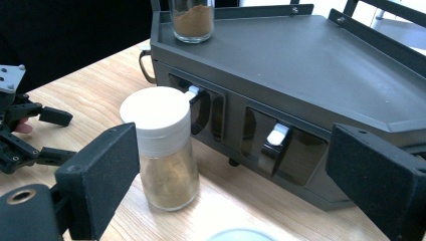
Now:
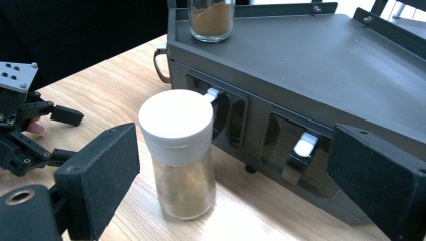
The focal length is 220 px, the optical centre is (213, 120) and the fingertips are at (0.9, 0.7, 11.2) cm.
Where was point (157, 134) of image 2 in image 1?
[138, 126]
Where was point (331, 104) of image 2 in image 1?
[300, 97]
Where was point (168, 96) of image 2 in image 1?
[148, 93]
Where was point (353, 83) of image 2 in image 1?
[323, 78]
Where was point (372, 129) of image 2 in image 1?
[340, 119]
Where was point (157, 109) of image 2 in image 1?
[138, 104]
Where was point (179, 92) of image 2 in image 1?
[159, 89]
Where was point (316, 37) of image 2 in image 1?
[294, 37]
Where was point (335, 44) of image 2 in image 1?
[310, 43]
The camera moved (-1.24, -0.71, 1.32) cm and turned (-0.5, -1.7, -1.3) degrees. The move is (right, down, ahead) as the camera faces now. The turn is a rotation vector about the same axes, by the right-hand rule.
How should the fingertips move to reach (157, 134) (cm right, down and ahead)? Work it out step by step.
Same point in image 1: (138, 126)
Lens distortion: small
Corrected for the turn = (138, 126) rotated by (0.5, 1.7, 1.3) degrees = (145, 122)
Disparity in x = 145 - 157 = -12 px
Pixels from centre = 145 - 213 = -68 px
Depth = (focal length × move right - pixels from centre × move ahead) / disparity = (220 × (-1.24) - (-68) × 1.32) / (-12) = (-272.8 - (-89.76)) / (-12) = -183.04 / (-12) = 15.3 cm
Right of the camera = (x - centre x) × depth / focal length = (157 - 213) × 15.3 / 220 = -3.9 cm
Down from the camera = (y - centre y) × depth / focal length = (134 - 120) × 15.3 / 220 = 1.0 cm
From the fingertips = (right, down, depth) - fingertips = (-3.9, 1.0, 15.3) - (0.9, 0.7, 11.2) = (-4.8, 0.3, 4.1) cm
Is that point where the fingertips would close? no
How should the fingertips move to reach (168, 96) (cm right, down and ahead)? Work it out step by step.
Same point in image 1: (148, 93)
Lens distortion: small
Corrected for the turn = (148, 93) rotated by (0.5, 1.7, 1.3) degrees = (156, 90)
Disparity in x = 156 - 168 = -12 px
Pixels from centre = 156 - 213 = -57 px
Depth = (focal length × move right - pixels from centre × move ahead) / disparity = (220 × (-1.24) - (-57) × 1.32) / (-12) = (-272.8 - (-75.24)) / (-12) = -197.56 / (-12) = 16.5 cm
Right of the camera = (x - centre x) × depth / focal length = (168 - 213) × 16.5 / 220 = -3.4 cm
Down from the camera = (y - centre y) × depth / focal length = (96 - 120) × 16.5 / 220 = -1.8 cm
From the fingertips = (right, down, depth) - fingertips = (-3.4, -1.8, 16.5) - (0.9, 0.7, 11.2) = (-4.3, -2.5, 5.3) cm
Is that point where the fingertips would close? no
